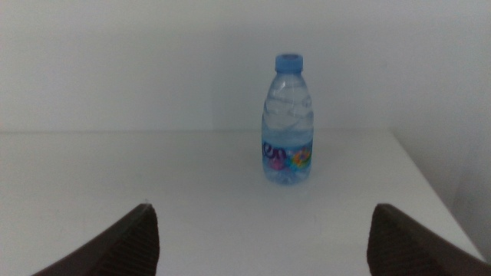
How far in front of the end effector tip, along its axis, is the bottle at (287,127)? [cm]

29.7 cm

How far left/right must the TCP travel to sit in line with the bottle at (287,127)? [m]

0.043 m to the right

